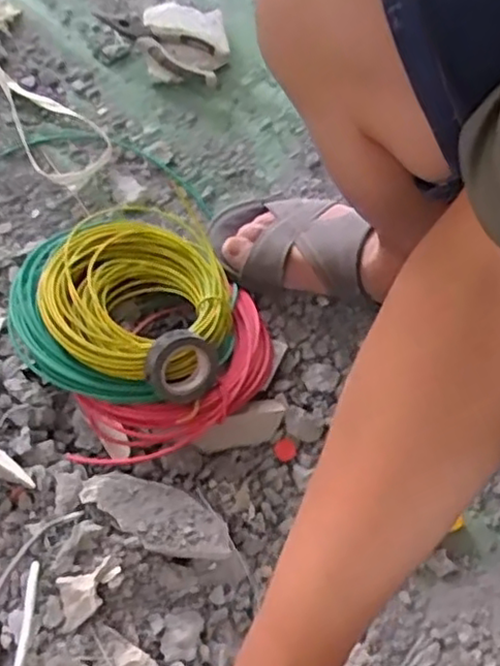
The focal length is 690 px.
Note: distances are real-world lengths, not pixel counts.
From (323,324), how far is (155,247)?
0.614 feet

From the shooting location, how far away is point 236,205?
2.441 ft

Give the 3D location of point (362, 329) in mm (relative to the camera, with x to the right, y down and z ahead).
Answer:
(115, -2, 714)

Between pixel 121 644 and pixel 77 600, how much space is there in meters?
0.049

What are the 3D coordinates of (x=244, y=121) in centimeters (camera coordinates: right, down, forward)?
(-0.7, -23.6, 79.3)

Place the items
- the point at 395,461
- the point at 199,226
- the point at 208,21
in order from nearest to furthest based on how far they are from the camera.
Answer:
the point at 395,461
the point at 199,226
the point at 208,21

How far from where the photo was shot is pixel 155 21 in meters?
0.797

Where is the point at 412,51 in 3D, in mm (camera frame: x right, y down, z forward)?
(62, -107, 275)

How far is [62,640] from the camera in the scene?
0.509 meters

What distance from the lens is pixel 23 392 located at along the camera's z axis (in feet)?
1.952

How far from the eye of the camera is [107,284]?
25.76 inches

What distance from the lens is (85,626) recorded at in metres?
0.512

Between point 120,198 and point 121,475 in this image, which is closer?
point 121,475

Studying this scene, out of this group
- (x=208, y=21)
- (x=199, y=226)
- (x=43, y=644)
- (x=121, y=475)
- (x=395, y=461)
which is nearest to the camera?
(x=395, y=461)

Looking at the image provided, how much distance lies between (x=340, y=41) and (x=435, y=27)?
3.6 centimetres

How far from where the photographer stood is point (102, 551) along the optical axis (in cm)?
54.2

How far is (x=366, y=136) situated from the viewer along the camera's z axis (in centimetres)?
33.6

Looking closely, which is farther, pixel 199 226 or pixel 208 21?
pixel 208 21

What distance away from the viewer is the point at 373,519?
0.316m

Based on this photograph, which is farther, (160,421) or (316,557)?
(160,421)

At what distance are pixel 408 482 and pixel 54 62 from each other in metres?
0.688

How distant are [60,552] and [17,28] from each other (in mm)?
615

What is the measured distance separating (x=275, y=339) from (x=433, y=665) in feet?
1.102
